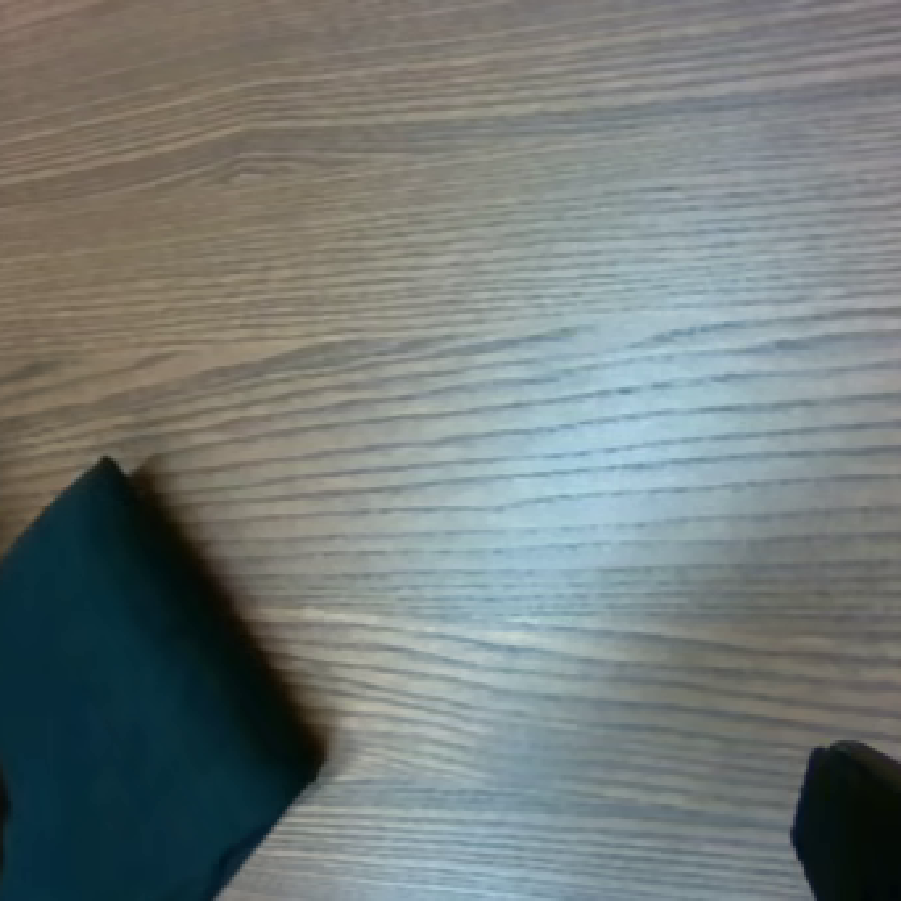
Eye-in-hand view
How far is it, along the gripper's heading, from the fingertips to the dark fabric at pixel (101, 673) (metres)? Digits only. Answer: 0.235
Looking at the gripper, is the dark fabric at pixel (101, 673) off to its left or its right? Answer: left
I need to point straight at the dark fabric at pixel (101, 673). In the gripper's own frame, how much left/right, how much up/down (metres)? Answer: left by 0.135 and down by 0.168
